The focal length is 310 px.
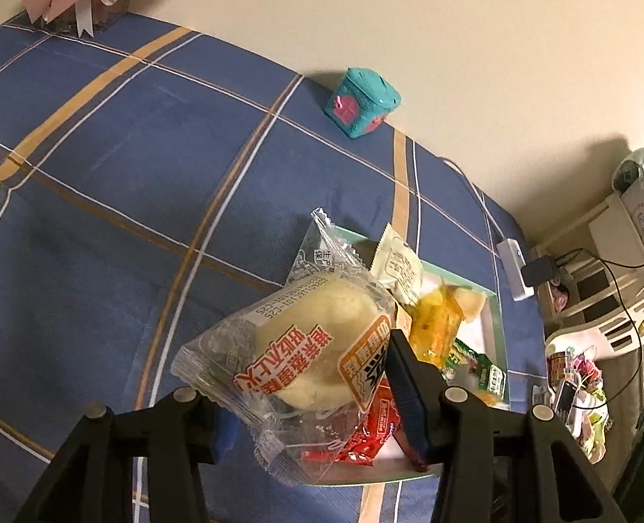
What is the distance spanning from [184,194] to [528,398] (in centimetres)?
57.6

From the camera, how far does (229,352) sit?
0.087 metres

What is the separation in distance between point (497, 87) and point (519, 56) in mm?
77

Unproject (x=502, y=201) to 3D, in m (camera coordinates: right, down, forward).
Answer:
(0.418, -0.139, 0.618)

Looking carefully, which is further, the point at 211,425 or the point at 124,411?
the point at 124,411

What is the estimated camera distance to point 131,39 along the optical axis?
31.8cm

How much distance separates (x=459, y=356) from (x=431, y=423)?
0.924 feet

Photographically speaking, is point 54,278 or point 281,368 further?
point 54,278

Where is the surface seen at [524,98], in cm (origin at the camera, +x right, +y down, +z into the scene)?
(36.9, -29.4, 41.2)

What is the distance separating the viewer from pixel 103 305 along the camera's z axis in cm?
19.0

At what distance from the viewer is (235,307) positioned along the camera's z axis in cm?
24.6

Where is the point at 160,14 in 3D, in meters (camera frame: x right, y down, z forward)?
(-0.287, -0.442, 0.361)

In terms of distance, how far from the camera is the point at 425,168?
20.02 inches

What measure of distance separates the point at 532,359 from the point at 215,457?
0.578 metres

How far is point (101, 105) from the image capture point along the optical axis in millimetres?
254

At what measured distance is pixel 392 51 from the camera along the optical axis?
0.410 metres

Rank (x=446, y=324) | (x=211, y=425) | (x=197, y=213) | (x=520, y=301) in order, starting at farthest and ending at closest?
(x=520, y=301)
(x=446, y=324)
(x=197, y=213)
(x=211, y=425)

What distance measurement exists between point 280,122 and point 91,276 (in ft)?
0.967

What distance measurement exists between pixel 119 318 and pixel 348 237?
0.224 metres

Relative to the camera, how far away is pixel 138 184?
0.246m

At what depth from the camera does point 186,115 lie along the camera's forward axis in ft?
1.006

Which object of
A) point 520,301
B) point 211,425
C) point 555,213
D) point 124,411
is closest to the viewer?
point 211,425

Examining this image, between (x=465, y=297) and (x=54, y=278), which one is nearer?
(x=54, y=278)
